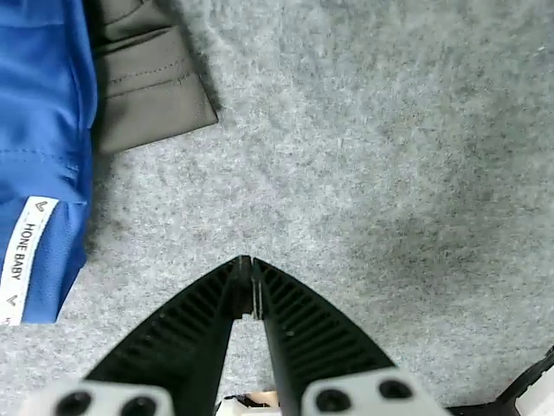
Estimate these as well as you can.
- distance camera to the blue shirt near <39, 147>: 0.158 m
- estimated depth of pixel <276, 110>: 0.183 m
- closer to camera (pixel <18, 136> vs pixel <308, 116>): pixel <18, 136>
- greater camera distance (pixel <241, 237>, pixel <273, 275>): pixel <241, 237>
